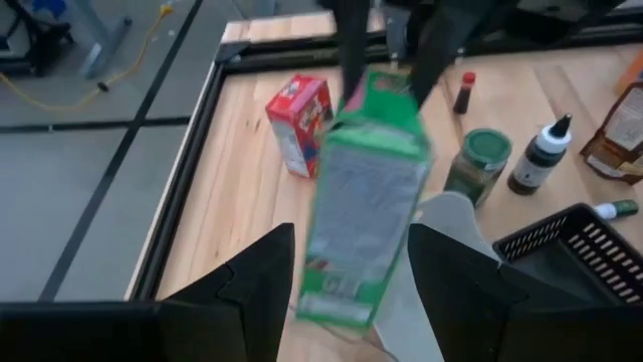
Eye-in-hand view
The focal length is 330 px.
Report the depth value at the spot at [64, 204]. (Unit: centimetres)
The spot at [64, 204] sits about 160.7 centimetres away.

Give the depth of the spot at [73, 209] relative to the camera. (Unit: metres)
About 1.578 metres.

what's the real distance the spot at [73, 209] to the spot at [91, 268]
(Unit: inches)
The distance is about 15.3 inches.

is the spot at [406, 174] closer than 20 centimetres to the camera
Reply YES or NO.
YES

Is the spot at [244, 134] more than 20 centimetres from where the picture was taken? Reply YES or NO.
YES

